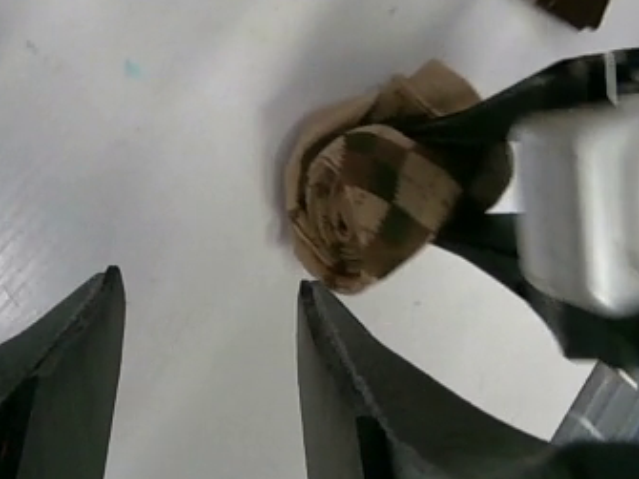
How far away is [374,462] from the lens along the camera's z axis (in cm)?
7.1

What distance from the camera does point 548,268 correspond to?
0.575 feet

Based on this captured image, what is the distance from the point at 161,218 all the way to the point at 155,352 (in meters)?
0.054

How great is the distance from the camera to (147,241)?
0.924 feet

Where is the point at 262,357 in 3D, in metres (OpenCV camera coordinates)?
(-0.026, 0.051, 0.328)

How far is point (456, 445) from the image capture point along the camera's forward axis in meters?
0.074

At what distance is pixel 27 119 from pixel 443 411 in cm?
20.3

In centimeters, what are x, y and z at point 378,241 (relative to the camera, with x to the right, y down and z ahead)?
(2.1, 0.0, 27.9)

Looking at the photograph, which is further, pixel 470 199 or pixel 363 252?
pixel 470 199

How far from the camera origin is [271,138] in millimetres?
308

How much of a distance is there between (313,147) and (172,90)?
2.54 inches

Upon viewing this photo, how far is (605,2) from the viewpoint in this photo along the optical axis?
1.322 feet

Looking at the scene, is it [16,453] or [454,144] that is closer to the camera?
[16,453]

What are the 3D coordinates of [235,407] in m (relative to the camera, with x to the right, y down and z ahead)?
(-0.037, 0.072, 0.325)

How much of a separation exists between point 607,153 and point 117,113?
17.2 cm

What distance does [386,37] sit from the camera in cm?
33.6

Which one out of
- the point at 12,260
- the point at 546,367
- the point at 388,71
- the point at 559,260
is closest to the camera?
the point at 559,260

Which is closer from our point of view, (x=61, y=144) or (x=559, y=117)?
(x=559, y=117)

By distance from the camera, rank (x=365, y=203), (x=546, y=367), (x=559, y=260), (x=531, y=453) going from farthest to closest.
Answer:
(x=546, y=367)
(x=365, y=203)
(x=559, y=260)
(x=531, y=453)

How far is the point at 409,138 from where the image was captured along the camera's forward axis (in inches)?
11.77

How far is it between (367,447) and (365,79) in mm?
274

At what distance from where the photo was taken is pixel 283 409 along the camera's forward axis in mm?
341

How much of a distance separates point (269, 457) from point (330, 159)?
0.478 feet
